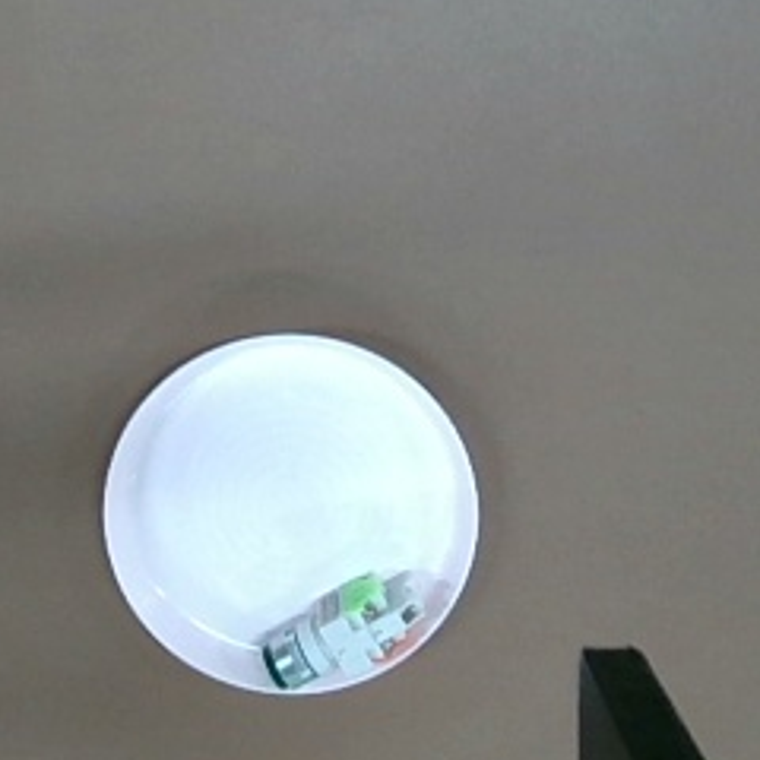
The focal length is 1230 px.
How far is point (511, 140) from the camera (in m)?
0.59
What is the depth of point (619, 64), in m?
0.59
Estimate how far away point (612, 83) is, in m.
0.59
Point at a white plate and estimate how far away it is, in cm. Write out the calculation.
Location: (286, 470)
Edge pixels: (115, 572), (461, 440)
Span in the image = √((461 - 115)² + (572 - 440)²) = 370 px
Actual span ≈ 18.4 cm
Distance from the camera = focal length × actual span / span in the image = 1230 × 18.4 / 370 = 61.2 cm
